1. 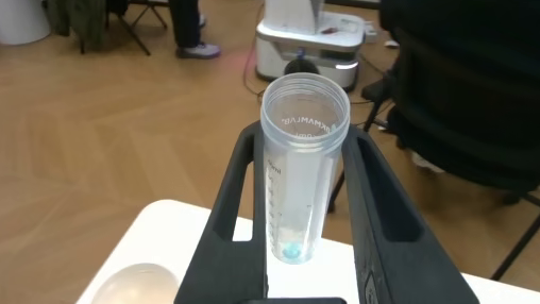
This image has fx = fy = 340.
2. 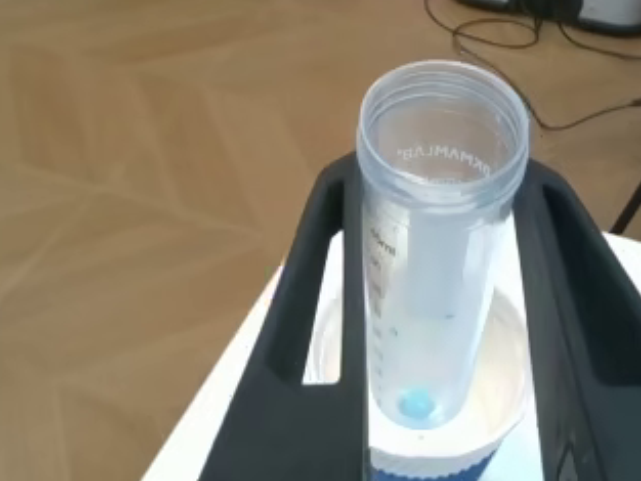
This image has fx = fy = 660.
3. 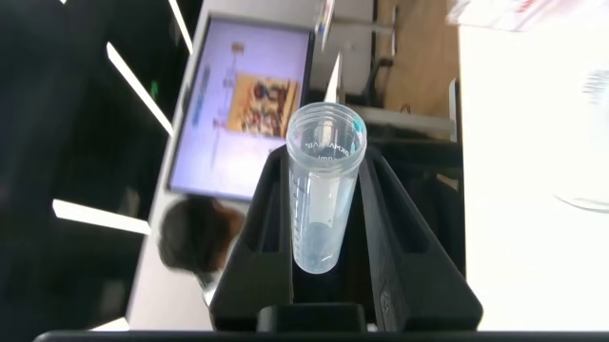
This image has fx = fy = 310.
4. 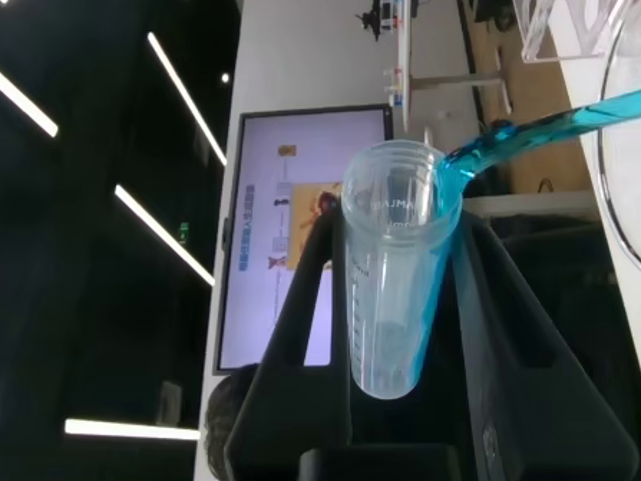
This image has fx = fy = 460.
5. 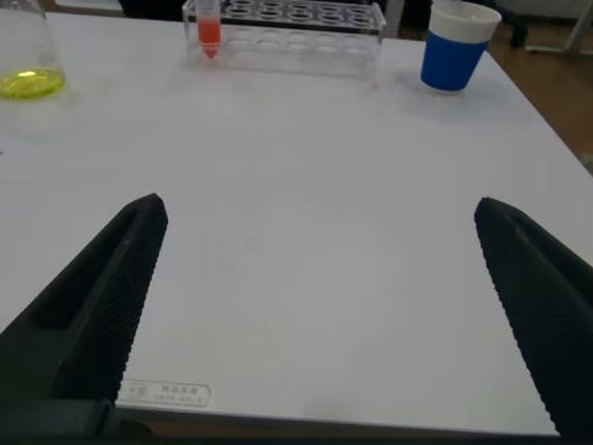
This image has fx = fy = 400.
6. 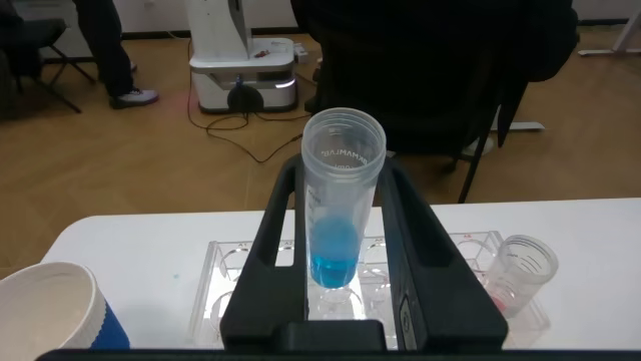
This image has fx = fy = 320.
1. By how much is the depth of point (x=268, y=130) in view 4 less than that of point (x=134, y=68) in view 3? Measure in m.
1.24
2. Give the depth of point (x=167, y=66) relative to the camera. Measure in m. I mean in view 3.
5.34
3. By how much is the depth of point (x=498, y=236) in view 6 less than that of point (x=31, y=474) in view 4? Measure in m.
3.52
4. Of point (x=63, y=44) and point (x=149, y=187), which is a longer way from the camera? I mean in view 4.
point (x=149, y=187)
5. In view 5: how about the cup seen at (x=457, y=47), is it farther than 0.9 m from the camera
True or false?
false
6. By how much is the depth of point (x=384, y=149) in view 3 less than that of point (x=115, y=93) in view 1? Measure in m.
0.82
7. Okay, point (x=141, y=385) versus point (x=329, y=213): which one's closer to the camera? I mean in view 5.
point (x=141, y=385)
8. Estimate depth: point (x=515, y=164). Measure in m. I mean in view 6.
1.53
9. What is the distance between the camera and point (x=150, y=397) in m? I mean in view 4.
4.94
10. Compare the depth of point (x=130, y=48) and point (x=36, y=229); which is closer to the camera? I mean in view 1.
point (x=36, y=229)
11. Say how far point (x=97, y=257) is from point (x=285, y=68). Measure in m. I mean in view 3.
3.57
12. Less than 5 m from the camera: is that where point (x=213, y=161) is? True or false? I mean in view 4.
false
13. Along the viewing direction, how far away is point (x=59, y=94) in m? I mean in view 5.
0.44
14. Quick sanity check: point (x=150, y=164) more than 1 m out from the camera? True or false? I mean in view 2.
true
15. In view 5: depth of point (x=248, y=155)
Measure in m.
0.38
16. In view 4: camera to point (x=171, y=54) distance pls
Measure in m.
5.81
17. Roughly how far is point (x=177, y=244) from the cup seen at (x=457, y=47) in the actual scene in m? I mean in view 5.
0.38
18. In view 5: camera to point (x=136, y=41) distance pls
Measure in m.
0.56
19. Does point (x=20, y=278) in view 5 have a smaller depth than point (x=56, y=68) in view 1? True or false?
true
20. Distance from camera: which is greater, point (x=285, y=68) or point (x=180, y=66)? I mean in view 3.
point (x=180, y=66)
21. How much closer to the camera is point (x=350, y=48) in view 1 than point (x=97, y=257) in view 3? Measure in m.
2.42
